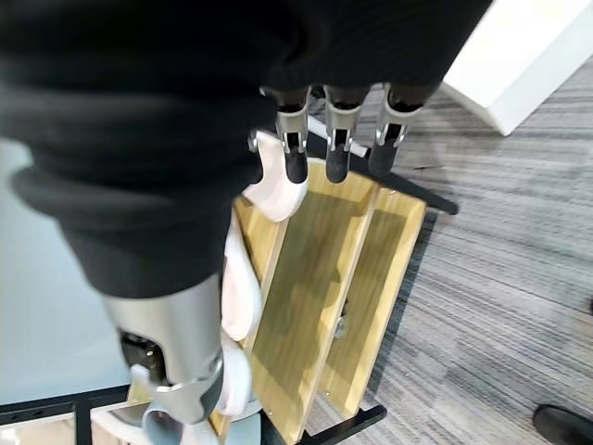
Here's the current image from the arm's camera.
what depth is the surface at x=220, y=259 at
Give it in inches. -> ~2.6 inches
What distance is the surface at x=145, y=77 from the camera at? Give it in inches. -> ~1.6 inches
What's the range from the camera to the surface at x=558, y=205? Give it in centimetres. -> ~53.6 centimetres
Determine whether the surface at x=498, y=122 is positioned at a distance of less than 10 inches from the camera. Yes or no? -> no
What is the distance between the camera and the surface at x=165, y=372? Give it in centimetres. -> ~6.8 centimetres
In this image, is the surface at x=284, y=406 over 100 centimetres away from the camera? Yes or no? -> no
